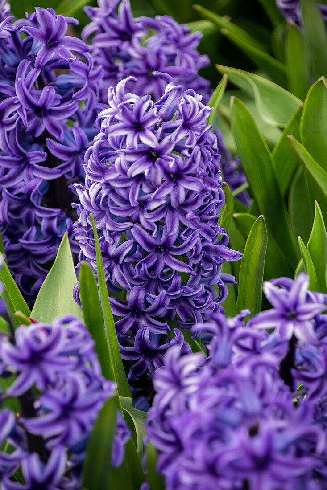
For this image, determine the depth of the broad green leaf blade at (110, 321). Answer in inches. Digits only.
13.7
Let me check the distance from the spot at pixel (21, 162) to the broad green leaf blade at (110, 321). Answer in inches. Digits only.
4.8
Say the depth of the spot at pixel (164, 279). Answer in inches. Digits only.
14.3
Give me the depth of the spot at pixel (76, 87). Answer in inches. Digits only.
17.2
Let me know the depth of the spot at pixel (21, 162). Answer in inches. Digits only.
16.5
How long would a straight line from the spot at pixel (164, 279) to the spot at pixel (76, 87) be (inches)? Digits only.
5.5
